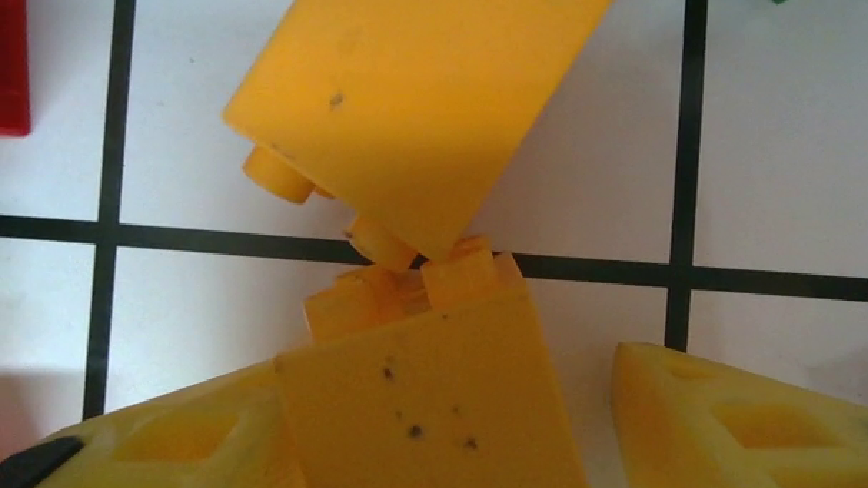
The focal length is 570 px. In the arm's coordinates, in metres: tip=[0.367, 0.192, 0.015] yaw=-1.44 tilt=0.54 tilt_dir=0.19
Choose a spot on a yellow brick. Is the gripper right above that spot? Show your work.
Yellow brick: pixel (429, 421)
Spot straight below the gripper: (469, 377)
Offset right in the image ~ -0.004 m
Offset up in the image ~ 0.003 m
Image right, in the arm's axes = (cos(yaw), sin(yaw)) = (cos(-1.44), sin(-1.44)) = (0.130, -0.991)
Image up, in the arm's axes = (-sin(yaw), cos(yaw)) = (0.991, 0.130)
Move = offset right * image right + offset up * image up = -0.004 * (0.130, -0.991) + 0.003 * (0.991, 0.130) = (0.002, 0.004) m
Target = tip + move = (0.367, 0.192) + (0.002, 0.004) = (0.369, 0.196) m
Distance to move = sqrt(0.002**2 + 0.004**2) = 0.004 m
Lined up (within 0.02 m)? 0.004 < 0.02, so yes
